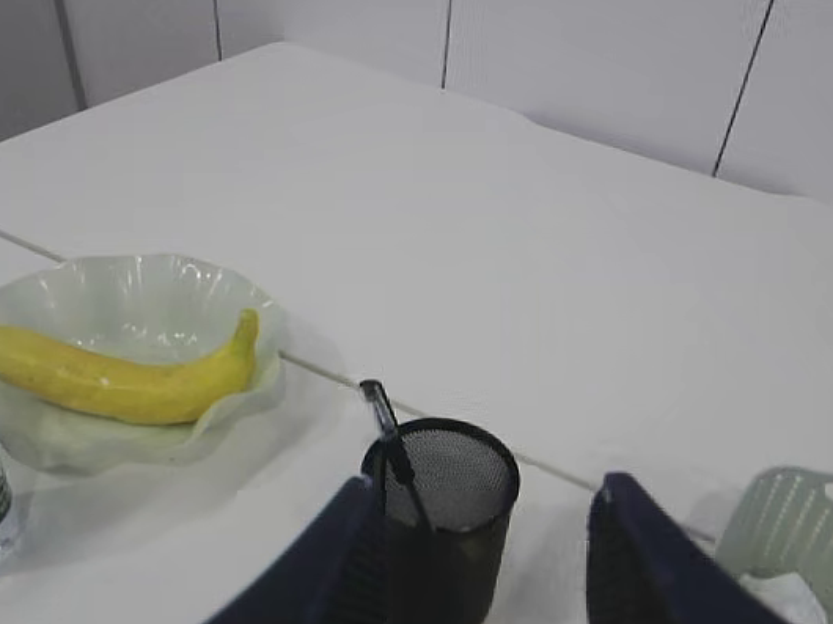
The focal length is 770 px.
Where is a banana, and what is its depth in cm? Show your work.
Location: (77, 379)
Endpoints: (1, 379), (255, 364)
Size in the image = √((255 − 1)² + (379 − 364)²) = 254 px
True size ≈ 16.7 cm
Distance from the camera = focal length × true size / size in the image = 770 × 16.7 / 254 = 50.6 cm
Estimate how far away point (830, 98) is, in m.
0.896
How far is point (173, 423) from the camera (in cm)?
53.9
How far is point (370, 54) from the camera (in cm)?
115.4
